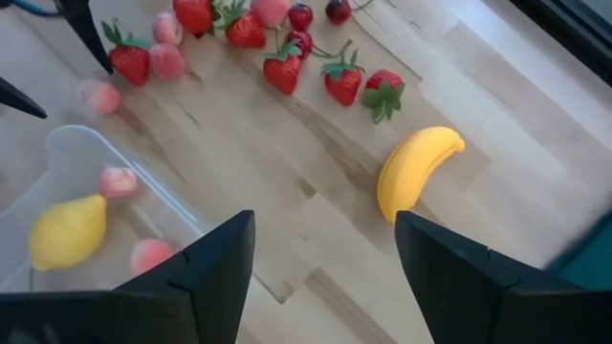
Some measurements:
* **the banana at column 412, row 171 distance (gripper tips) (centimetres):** 15.4
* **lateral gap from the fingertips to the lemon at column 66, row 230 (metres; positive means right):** -0.178
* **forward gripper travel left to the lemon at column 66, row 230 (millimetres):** 91
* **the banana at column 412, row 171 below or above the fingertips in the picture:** above
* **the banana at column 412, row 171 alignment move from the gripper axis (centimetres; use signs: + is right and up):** 7.4, -3.1
